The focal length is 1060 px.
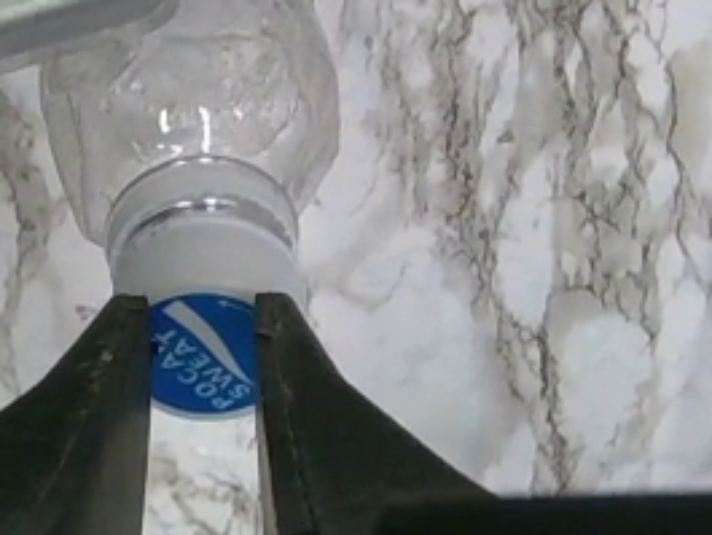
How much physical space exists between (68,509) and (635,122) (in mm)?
396

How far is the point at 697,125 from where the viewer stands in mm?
448

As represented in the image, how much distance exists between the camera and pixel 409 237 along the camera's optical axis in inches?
17.26

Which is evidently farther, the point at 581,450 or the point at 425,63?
the point at 581,450

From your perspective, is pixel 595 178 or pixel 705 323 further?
pixel 705 323

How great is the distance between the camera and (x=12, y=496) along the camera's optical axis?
7.9cm

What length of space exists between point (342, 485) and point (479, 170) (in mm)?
360

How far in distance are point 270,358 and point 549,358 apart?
0.369 metres

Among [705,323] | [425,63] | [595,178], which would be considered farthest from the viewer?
[705,323]

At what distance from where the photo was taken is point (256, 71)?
0.594 feet

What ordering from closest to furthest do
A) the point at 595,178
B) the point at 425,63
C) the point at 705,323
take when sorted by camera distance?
the point at 425,63
the point at 595,178
the point at 705,323

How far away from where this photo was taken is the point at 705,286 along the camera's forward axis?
0.476 m

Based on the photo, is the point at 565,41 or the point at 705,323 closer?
the point at 565,41

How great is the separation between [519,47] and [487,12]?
2.0 centimetres

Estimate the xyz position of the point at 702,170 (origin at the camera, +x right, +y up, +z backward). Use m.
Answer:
(0.144, 0.041, -0.456)

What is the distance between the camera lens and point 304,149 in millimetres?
188

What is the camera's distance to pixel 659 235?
0.463 meters

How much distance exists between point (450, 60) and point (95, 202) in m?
0.252

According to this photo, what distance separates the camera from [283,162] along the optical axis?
0.595ft

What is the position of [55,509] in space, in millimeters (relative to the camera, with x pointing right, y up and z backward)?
(-22, -17, -76)

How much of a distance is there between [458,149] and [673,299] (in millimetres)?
123

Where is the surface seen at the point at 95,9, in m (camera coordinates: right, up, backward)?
(-0.038, 0.038, -0.149)

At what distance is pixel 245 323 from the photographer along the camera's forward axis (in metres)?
0.153
